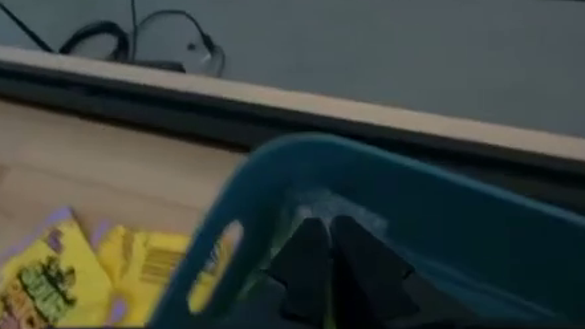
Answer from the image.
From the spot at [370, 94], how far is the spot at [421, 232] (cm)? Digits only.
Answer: 107.9
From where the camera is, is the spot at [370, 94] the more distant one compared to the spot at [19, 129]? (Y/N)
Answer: Y
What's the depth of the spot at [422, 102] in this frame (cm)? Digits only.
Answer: 115.5
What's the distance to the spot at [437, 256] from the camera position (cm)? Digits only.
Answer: 15.7
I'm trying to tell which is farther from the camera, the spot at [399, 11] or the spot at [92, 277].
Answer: spot at [399, 11]
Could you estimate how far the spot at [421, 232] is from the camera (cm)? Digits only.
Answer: 15.2
